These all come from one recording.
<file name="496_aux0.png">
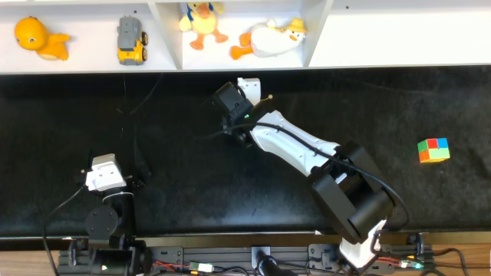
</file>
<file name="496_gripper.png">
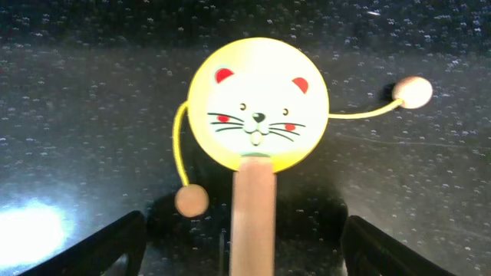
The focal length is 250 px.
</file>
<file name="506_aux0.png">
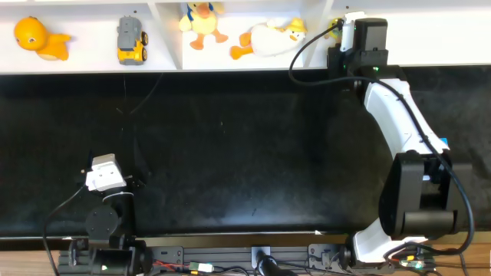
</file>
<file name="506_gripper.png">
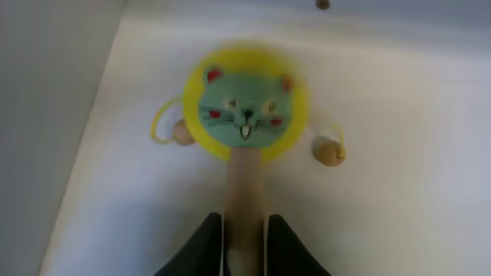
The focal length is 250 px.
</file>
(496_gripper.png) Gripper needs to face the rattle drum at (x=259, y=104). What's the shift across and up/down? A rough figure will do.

right 5 mm, then up 43 mm

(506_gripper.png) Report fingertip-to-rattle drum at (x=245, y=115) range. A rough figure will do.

41 mm

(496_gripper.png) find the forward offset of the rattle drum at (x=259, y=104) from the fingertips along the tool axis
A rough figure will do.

11 mm

